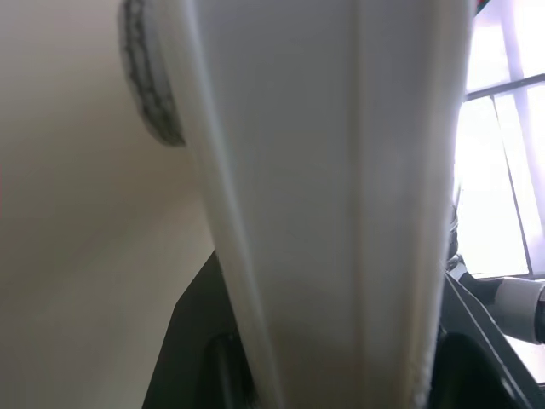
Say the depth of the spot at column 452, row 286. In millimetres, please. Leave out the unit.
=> 71
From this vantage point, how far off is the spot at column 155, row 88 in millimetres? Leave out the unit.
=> 59
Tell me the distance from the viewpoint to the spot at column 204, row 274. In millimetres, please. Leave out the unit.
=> 71
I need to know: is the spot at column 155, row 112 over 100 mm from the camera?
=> No
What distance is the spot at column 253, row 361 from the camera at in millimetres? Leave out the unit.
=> 60
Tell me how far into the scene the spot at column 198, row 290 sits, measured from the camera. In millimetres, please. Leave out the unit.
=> 68
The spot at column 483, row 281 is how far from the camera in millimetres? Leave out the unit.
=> 387
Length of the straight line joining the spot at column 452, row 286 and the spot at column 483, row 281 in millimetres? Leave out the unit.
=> 384
